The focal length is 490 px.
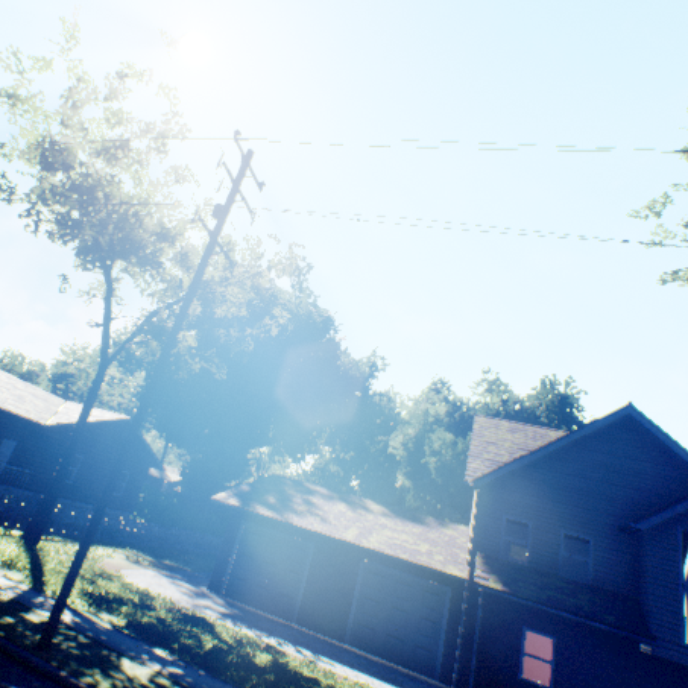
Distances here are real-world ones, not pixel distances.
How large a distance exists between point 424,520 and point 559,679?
792cm

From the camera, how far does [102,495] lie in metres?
9.56

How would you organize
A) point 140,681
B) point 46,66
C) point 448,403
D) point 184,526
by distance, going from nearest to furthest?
point 140,681, point 46,66, point 184,526, point 448,403

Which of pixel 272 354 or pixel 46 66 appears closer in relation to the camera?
pixel 46 66

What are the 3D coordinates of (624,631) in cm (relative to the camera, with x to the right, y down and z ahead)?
(876, 908, 1720)

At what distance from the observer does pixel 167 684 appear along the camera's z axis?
9141 millimetres

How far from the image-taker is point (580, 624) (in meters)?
18.4

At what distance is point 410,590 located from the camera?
19767 millimetres

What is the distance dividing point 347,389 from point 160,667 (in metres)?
42.3

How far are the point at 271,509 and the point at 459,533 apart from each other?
8.77 meters

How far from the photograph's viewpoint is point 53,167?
20974 millimetres

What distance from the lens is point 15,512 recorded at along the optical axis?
61.3 ft

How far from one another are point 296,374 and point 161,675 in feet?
133

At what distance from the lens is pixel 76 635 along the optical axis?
9874mm

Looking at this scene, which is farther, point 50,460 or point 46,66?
point 50,460

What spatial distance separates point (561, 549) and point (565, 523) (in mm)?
949

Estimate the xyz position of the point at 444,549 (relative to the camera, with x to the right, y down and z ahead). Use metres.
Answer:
(3.90, 8.31, 20.96)

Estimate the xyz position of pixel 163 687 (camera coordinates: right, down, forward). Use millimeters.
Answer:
(-3334, 6211, 8930)

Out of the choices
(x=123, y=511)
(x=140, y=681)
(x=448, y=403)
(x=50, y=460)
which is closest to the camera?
(x=140, y=681)

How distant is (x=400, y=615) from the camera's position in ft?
63.9

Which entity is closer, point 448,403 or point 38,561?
point 38,561

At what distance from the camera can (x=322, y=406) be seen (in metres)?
54.9

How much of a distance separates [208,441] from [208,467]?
8.40 ft
